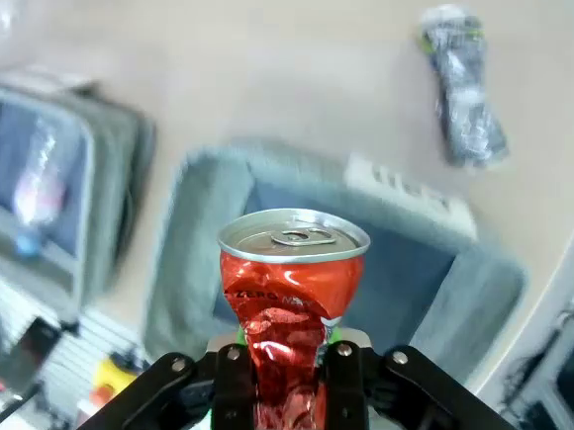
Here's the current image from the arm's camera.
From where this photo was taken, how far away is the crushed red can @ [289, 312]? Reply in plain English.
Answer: Somewhere near 11.5 centimetres.
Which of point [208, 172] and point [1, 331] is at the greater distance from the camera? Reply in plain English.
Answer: I think point [1, 331].
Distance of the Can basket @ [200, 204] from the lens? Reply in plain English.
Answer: Close to 31.8 centimetres.
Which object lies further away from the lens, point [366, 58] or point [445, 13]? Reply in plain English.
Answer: Point [366, 58] is more distant.
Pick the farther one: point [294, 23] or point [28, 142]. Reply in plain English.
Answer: Farther: point [28, 142]
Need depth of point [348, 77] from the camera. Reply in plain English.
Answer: The camera is 29.9 centimetres from point [348, 77].
